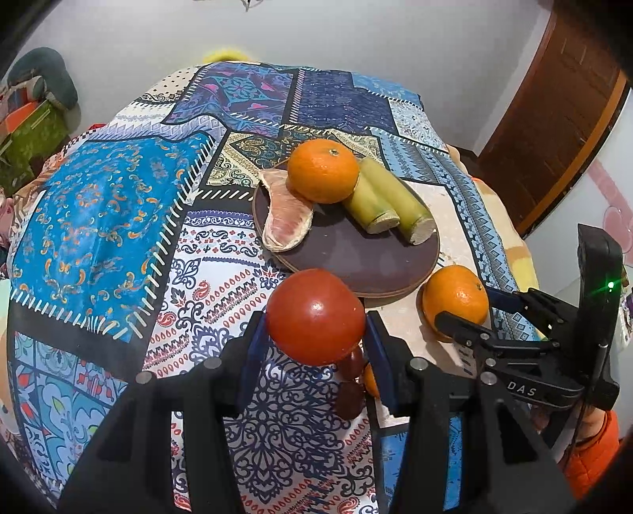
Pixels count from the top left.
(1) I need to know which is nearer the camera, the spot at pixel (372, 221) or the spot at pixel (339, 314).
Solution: Going with the spot at pixel (339, 314).
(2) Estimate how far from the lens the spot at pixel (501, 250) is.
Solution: 11.3in or so.
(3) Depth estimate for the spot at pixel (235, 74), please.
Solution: I'd estimate 14.5in.
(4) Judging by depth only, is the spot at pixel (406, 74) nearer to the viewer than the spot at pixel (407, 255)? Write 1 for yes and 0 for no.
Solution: 0
